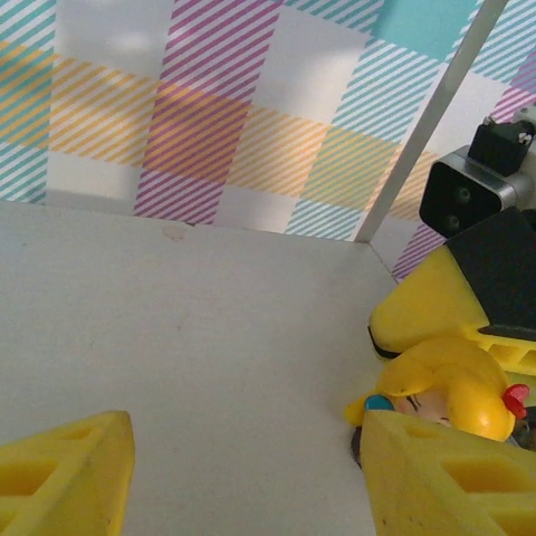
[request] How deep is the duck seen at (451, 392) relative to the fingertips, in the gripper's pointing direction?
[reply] Approx. 2.4 cm.
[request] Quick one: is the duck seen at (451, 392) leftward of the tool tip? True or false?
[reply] false
